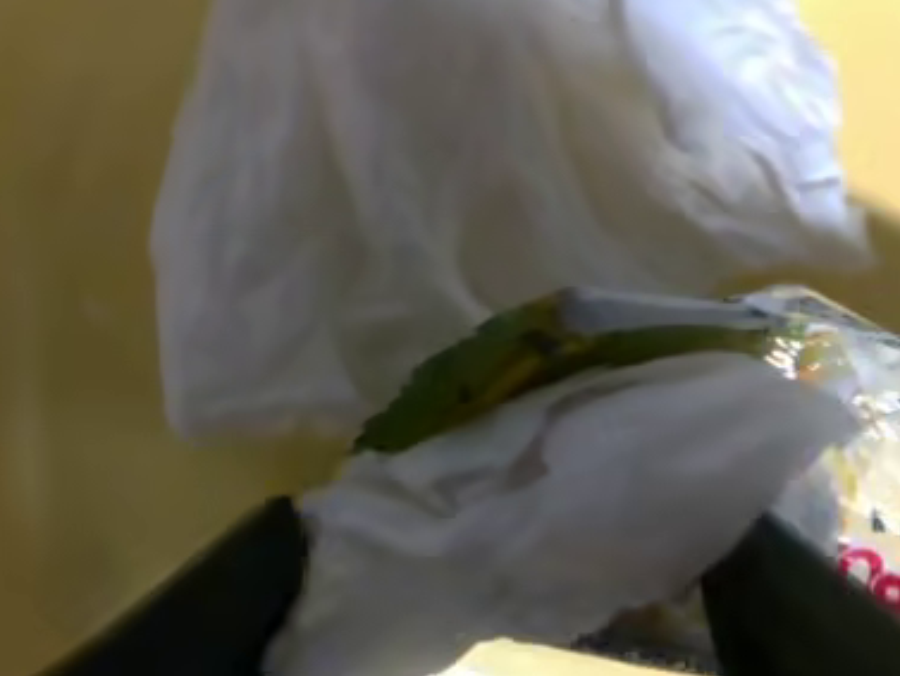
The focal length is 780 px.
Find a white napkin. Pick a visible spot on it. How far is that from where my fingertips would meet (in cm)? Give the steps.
Where the fingertips would meet: at (493, 537), depth ≈ 9.5 cm
White napkin: at (550, 519), depth ≈ 7.8 cm
Forward = object depth − fingertip depth = 7.8 − 9.5 = -1.7 cm
Right of the fingertips ≈ 0.6 cm
Down from the fingertips ≈ -0.8 cm
Total distance = √(forward² + right² + down²) = √((-1.7)² + 0.6² + (-0.8)²) = 2.0 cm
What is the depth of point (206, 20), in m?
0.098
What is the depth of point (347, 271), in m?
0.095
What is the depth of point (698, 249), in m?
0.105
